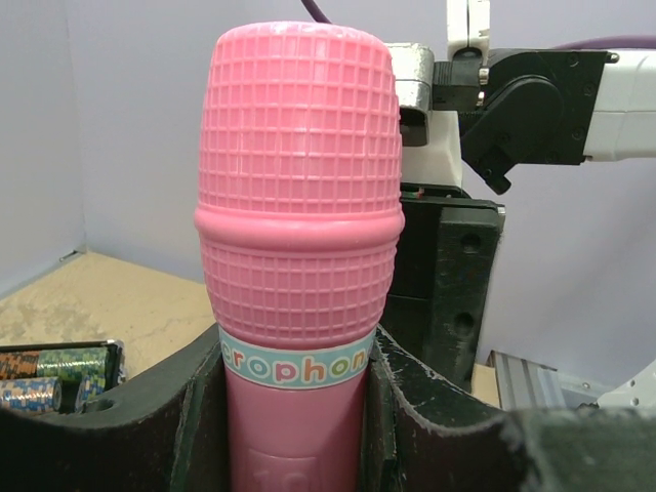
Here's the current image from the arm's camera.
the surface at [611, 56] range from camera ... 0.218 m.
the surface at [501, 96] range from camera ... 0.221 m.
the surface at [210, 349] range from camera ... 0.107 m.
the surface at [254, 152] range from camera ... 0.073 m.
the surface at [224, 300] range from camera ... 0.084 m.
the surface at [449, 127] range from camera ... 0.178 m.
